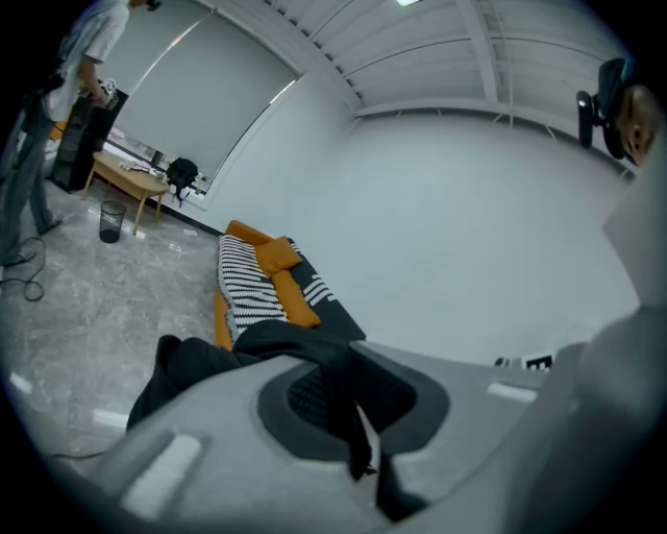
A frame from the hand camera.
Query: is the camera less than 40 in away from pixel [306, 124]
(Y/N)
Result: N
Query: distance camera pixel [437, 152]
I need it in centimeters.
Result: 102.1 cm
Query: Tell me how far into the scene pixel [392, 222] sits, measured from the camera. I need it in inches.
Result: 42.8 in
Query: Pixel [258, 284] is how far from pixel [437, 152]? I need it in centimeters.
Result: 180.1 cm
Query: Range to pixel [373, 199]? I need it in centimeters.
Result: 126.6 cm
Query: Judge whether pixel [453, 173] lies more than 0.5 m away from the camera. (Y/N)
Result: Y
